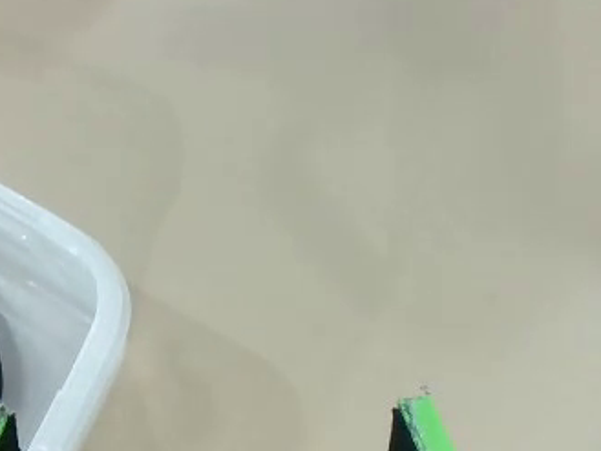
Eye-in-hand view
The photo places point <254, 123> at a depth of 41.8 cm.
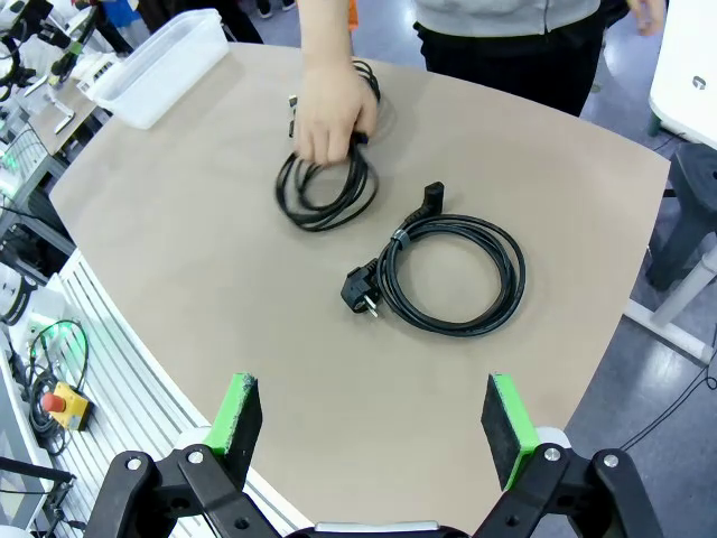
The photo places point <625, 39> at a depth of 170.3 cm.
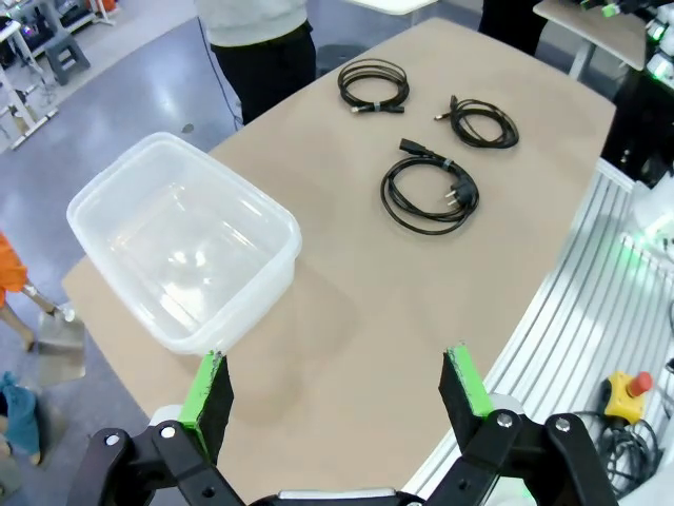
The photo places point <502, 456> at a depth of 8.0 cm.
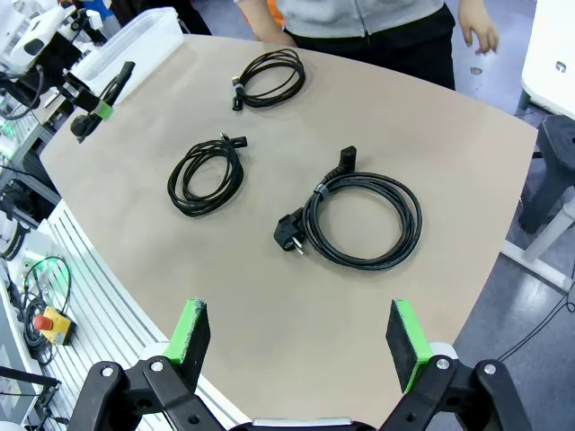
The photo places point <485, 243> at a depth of 37.0 cm.
